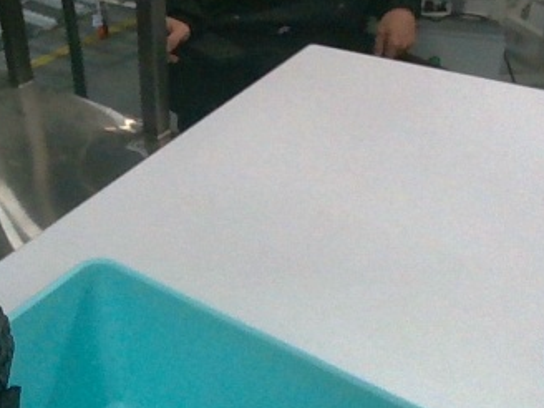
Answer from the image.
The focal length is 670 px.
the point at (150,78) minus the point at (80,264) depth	31.9 inches.
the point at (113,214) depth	22.6 inches.
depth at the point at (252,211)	22.9 inches.
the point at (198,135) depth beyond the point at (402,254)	6.3 inches.
